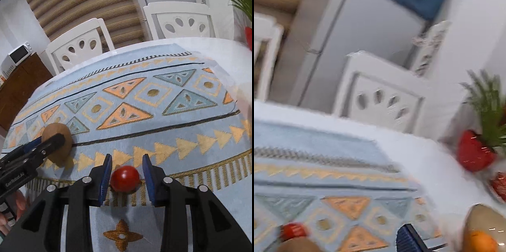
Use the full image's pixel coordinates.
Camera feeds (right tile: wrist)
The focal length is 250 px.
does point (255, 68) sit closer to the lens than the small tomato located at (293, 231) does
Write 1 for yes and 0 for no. 0
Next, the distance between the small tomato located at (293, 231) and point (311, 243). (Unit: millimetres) 36 millimetres
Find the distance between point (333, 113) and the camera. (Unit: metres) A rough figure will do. 0.71 metres
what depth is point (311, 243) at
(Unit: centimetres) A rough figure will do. 22 centimetres
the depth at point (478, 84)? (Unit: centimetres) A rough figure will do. 78 centimetres
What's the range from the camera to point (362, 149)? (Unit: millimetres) 540 millimetres
